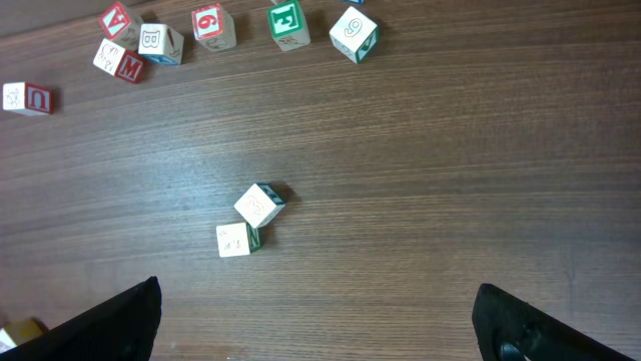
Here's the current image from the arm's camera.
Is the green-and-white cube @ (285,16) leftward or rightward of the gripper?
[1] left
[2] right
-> 1
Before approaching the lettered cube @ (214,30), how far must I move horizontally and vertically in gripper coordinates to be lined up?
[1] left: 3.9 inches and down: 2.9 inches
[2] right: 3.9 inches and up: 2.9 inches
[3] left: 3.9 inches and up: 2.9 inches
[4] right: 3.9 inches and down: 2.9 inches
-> 3
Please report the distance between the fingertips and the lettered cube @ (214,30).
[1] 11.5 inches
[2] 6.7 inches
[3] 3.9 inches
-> 1
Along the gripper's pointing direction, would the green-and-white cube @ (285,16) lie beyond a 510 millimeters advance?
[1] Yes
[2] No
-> 2
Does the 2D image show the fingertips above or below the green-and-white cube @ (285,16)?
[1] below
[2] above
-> 1
